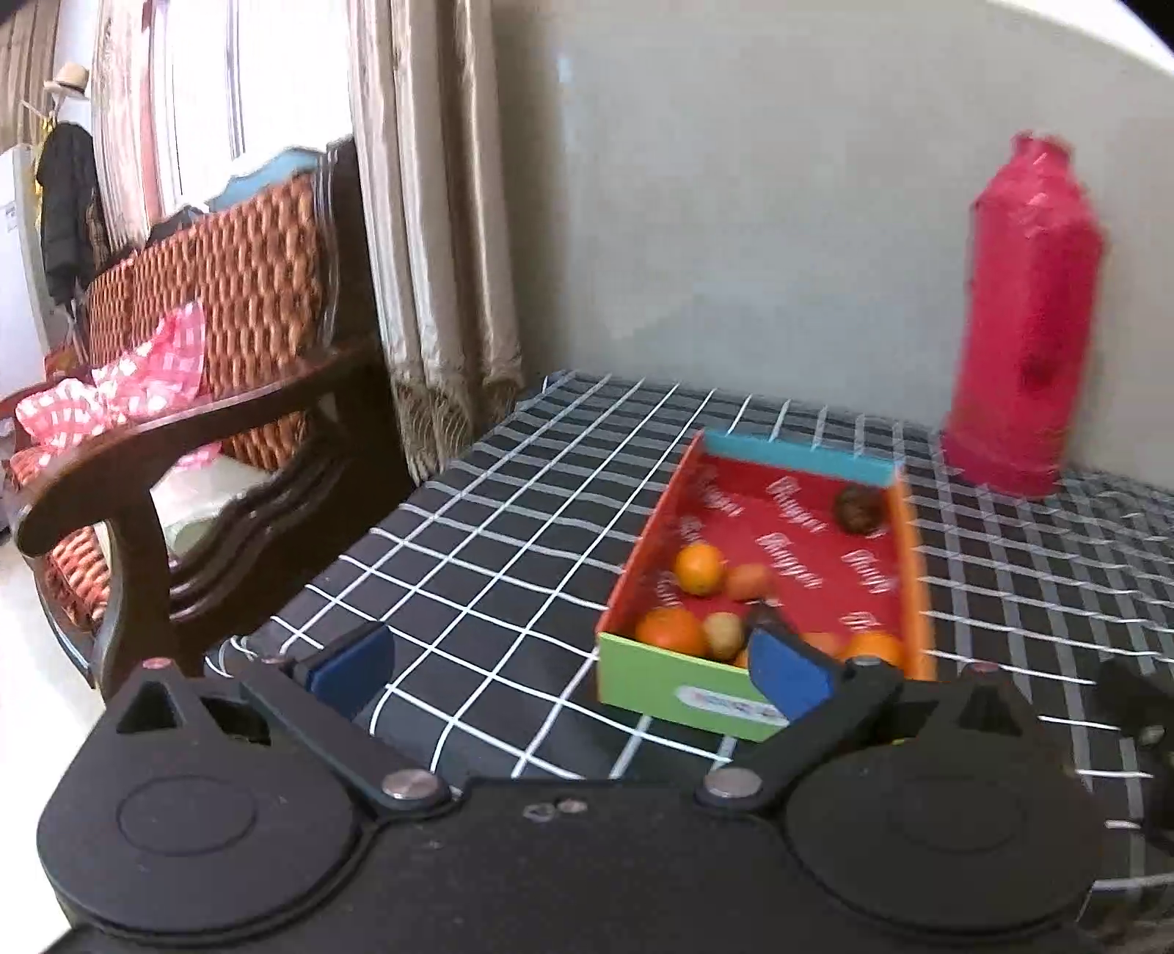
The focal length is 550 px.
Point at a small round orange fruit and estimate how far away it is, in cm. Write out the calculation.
Location: (698, 568)
Edges: (699, 542), (699, 596)
Size in pixels = 596 - 542 = 54 px
Actual size ~ 3.5 cm
Depth = focal length * actual size / size in pixels = 550 * 3.5 / 54 = 35.6 cm
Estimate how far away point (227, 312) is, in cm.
81.9
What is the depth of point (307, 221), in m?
0.68
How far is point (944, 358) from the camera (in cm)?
52.7
